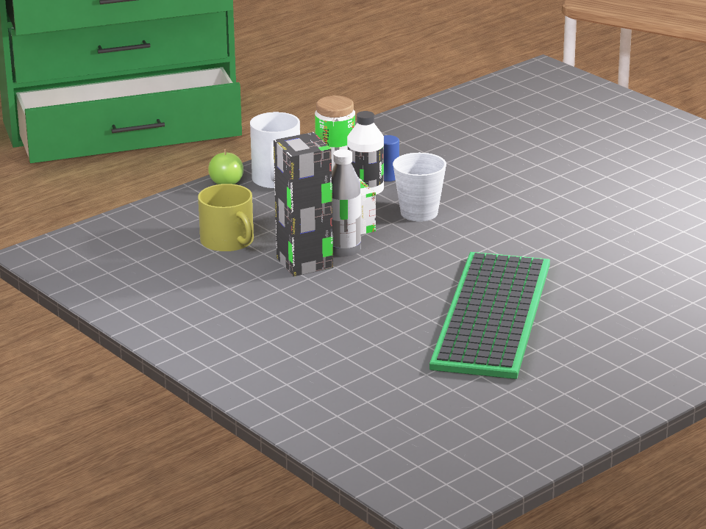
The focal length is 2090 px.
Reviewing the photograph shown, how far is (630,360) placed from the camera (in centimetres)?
309.2

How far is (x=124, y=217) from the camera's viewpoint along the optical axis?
11.546 feet

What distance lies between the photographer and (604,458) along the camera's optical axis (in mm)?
2873

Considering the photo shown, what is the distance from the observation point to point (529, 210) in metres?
3.530

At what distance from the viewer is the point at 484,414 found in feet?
9.723

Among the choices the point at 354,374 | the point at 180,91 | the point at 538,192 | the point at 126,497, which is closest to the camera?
the point at 354,374

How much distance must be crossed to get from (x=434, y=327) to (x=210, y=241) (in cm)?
44.3

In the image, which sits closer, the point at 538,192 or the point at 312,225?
the point at 312,225

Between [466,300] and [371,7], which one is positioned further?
[371,7]

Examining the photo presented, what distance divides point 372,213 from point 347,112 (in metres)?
0.248

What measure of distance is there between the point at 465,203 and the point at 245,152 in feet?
6.088

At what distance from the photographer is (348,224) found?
3.363 meters

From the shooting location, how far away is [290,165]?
3238 millimetres

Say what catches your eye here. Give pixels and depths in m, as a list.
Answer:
- keyboard (490,316): 3.178 m
- bottle (346,206): 3.346 m

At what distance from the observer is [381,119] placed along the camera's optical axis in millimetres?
3866

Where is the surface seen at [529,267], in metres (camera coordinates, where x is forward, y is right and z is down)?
(3.321, 0.280, 0.005)

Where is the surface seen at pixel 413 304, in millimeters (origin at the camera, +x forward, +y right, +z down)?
(3247, 94, 62)

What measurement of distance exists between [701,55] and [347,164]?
2.774 meters
